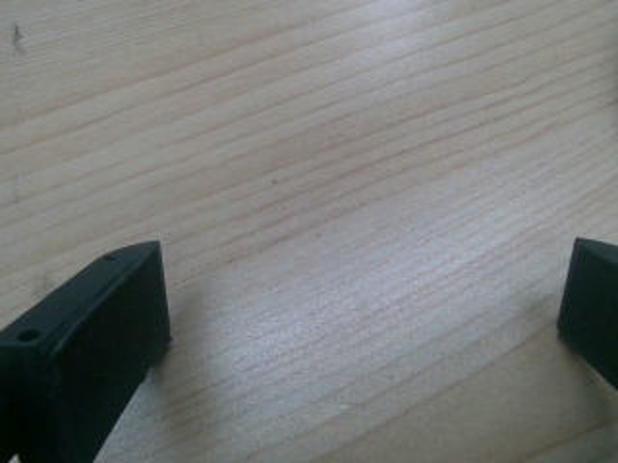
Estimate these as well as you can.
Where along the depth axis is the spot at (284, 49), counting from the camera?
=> Approximately 14.6cm.
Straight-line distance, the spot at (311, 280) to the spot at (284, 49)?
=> Approximately 8.6cm.
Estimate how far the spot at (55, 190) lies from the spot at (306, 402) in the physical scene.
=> Approximately 9.3cm.
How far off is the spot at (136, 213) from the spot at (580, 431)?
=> Approximately 12.1cm.
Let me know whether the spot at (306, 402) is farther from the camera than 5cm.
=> Yes.
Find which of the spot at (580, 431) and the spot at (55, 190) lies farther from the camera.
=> The spot at (55, 190).
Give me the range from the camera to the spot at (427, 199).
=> Approximately 11.7cm.
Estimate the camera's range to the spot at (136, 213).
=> Approximately 11.8cm.
